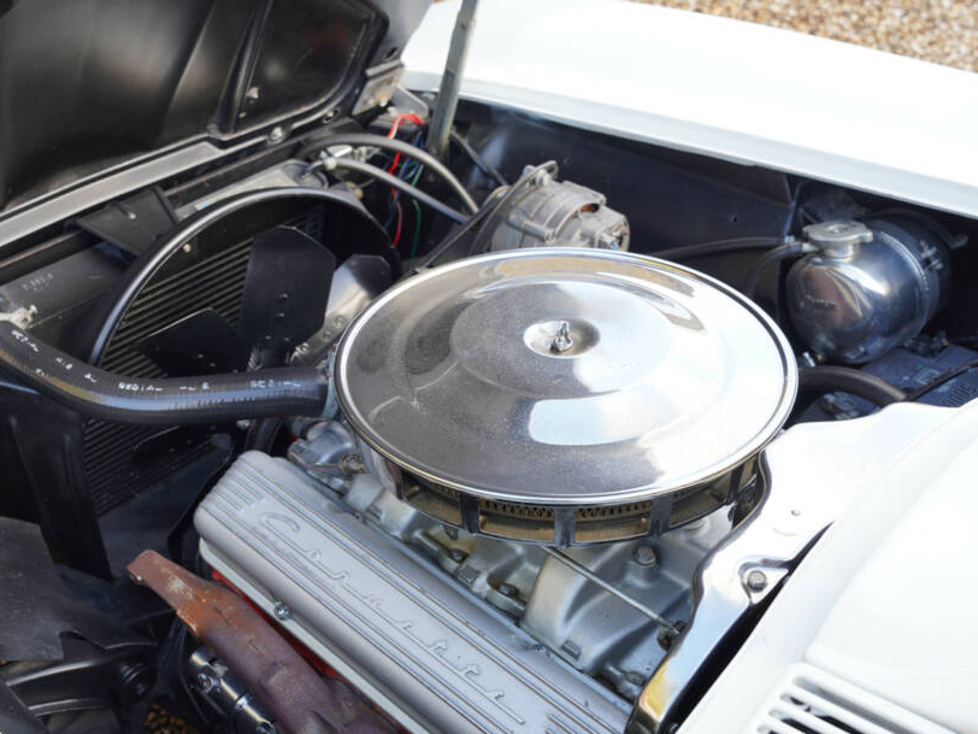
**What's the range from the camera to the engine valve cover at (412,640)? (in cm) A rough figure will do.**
That's 131 cm.

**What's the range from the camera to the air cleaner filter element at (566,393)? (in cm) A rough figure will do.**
That's 127 cm.

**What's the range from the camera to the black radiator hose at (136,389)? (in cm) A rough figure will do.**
That's 140 cm.

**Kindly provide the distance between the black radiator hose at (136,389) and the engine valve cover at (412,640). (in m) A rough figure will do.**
0.34 m or so.

